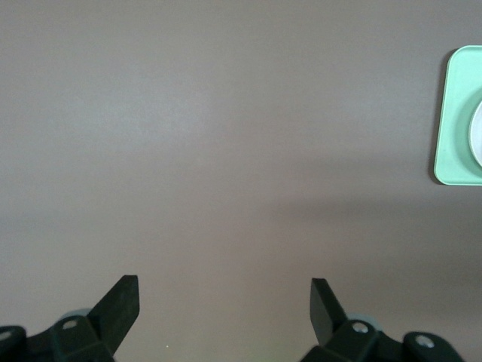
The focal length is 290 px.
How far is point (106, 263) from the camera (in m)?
0.62
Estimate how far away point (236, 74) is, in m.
0.56
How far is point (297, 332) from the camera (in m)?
0.65
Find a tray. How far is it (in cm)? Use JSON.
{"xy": [457, 167], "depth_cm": 58.9}
